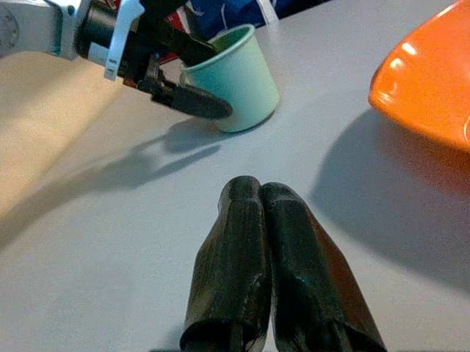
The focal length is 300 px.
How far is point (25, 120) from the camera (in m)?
0.455
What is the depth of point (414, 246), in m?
0.146
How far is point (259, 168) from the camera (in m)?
0.242
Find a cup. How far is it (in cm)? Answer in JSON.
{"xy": [237, 76], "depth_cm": 27.0}
